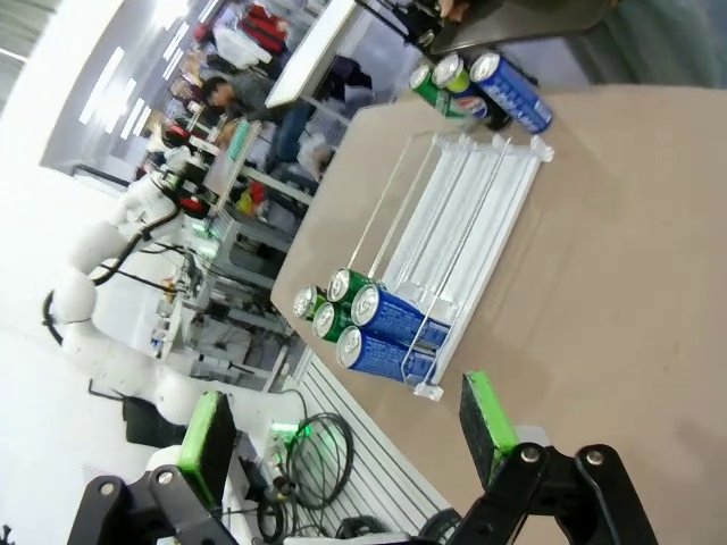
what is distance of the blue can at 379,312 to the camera About 47.9 cm.
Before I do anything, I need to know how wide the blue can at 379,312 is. About 5.0 cm.
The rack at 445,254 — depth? About 61.0 cm.
